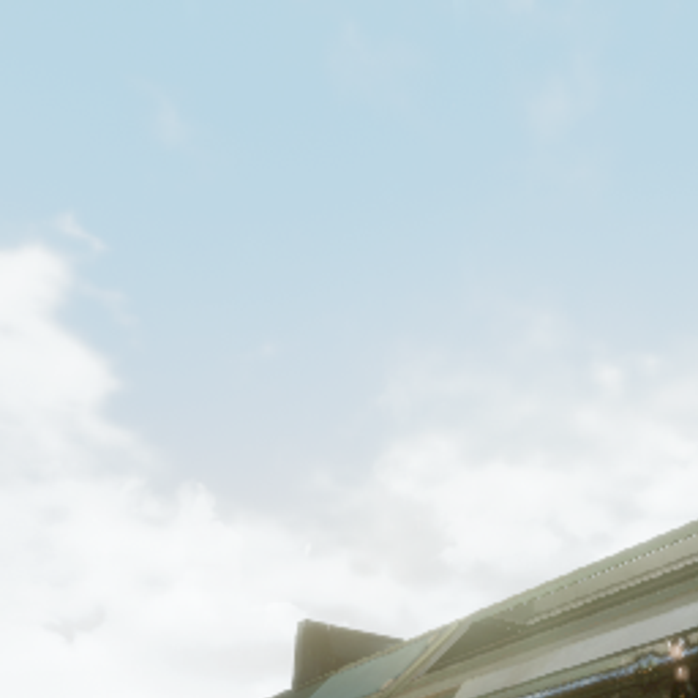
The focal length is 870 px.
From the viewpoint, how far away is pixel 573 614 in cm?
466

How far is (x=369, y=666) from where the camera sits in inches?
203

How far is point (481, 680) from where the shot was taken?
3.47 meters

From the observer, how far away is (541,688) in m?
2.49

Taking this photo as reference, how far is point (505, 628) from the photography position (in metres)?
4.88
